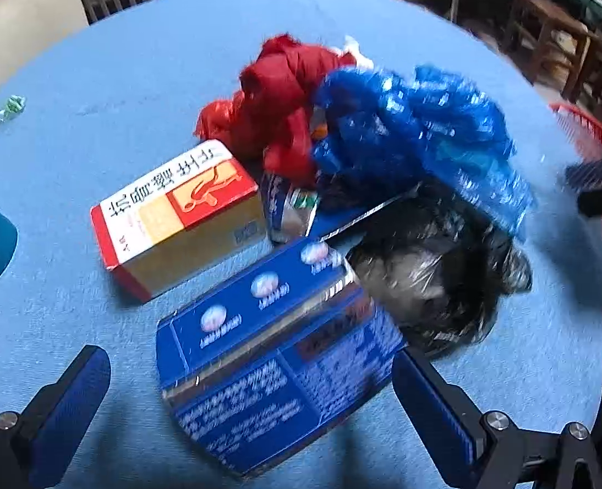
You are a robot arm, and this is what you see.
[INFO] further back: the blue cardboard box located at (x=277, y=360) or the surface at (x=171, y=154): the surface at (x=171, y=154)
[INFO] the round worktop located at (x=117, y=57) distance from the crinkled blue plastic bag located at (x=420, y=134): 44 cm
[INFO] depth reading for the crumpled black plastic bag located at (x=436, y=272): 16 cm
